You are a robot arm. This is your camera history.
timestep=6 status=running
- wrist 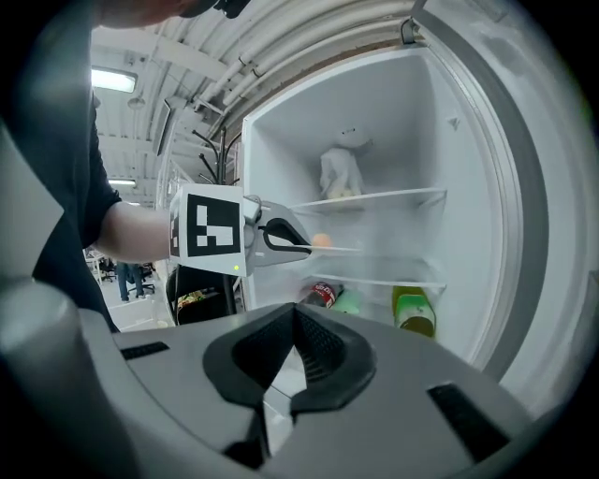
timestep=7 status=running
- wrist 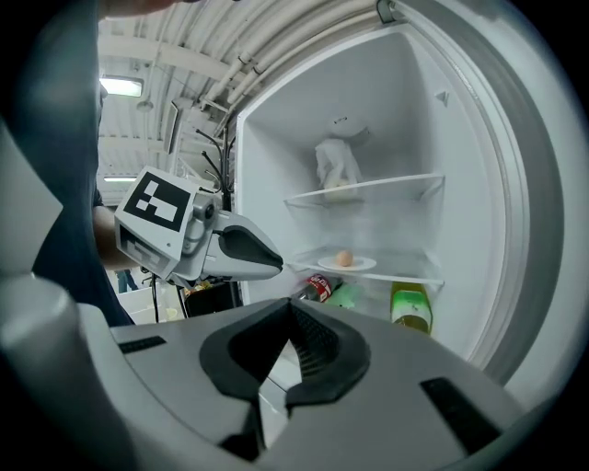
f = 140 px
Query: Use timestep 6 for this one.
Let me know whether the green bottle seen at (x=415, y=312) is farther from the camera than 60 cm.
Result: No
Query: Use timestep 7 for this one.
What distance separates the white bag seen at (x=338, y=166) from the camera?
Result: ~42.1 cm
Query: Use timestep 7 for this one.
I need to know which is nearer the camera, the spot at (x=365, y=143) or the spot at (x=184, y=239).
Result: The spot at (x=184, y=239)
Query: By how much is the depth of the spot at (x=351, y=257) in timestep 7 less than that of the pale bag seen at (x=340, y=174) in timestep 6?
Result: 9.5 cm
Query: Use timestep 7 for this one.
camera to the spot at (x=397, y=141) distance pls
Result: ~38.9 cm
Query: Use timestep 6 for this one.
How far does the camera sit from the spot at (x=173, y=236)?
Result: ~10.8 cm
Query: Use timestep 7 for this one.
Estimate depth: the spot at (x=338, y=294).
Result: ~47.2 cm
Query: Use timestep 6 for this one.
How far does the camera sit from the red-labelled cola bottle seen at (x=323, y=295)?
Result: ~43.9 cm
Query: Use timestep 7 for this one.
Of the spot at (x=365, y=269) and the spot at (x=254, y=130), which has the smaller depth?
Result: The spot at (x=365, y=269)
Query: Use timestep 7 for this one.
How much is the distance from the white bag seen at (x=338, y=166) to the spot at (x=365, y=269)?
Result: ~32.5 cm
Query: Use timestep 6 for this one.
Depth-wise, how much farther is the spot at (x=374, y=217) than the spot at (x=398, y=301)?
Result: ~21.7 cm
